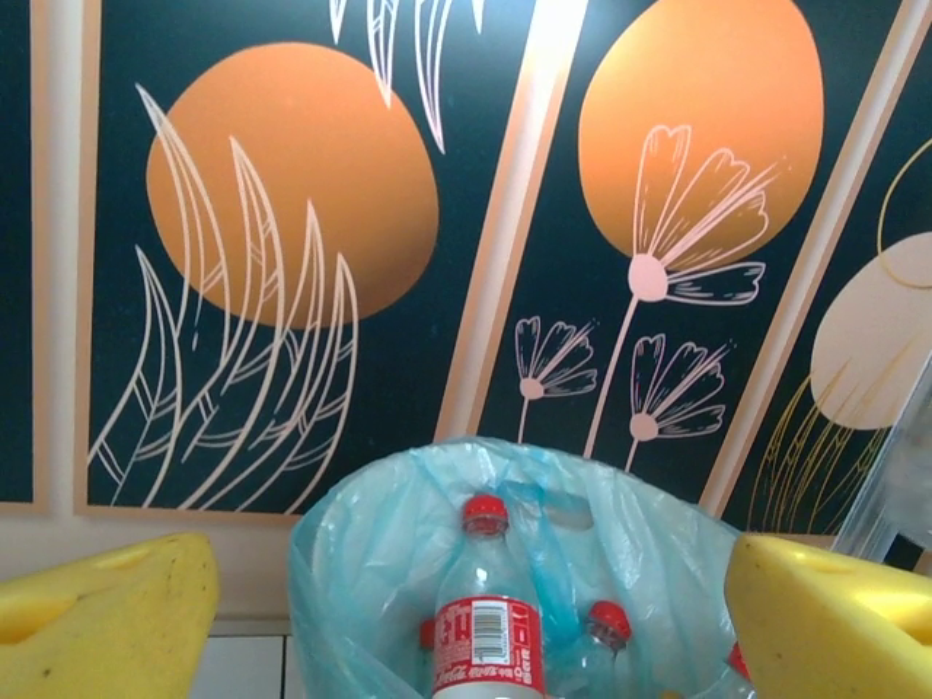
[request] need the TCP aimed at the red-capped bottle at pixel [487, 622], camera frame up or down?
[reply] Down
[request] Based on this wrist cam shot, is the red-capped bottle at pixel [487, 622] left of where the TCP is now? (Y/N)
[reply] N
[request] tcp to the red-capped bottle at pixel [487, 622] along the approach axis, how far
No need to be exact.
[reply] 0.15 m
